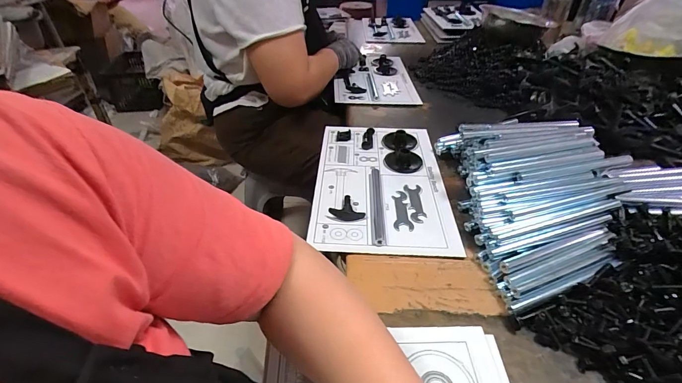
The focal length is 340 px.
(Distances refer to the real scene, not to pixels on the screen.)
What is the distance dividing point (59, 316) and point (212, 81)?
901 mm

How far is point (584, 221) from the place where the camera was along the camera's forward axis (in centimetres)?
47.1

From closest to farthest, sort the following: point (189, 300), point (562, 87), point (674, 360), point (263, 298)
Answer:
point (189, 300) → point (263, 298) → point (674, 360) → point (562, 87)

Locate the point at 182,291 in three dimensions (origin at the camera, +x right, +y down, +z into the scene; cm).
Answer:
(-10.0, 6.3, 21.6)

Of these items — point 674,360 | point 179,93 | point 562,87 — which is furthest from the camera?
point 179,93

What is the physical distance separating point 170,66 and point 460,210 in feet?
8.60

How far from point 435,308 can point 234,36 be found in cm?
71.3

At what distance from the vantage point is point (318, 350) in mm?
261

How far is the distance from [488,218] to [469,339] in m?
0.19

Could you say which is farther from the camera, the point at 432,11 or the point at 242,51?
the point at 432,11

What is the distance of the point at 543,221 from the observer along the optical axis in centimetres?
47.7

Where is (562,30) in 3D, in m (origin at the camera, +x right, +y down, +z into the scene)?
(0.860, -0.627, 1.336)

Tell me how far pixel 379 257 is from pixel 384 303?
0.237 ft

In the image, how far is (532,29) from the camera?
912 millimetres

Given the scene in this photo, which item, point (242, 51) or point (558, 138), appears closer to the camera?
point (558, 138)

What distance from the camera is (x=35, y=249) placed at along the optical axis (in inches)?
5.78

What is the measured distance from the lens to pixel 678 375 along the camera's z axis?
0.32 m

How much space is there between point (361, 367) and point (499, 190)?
367 mm

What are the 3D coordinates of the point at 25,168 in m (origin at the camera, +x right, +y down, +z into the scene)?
(-0.139, -0.010, 0.151)

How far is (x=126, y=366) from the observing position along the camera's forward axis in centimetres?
17.2

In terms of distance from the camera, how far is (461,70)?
3.256 ft

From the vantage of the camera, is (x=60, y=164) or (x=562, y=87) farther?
(x=562, y=87)

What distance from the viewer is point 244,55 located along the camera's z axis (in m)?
0.82
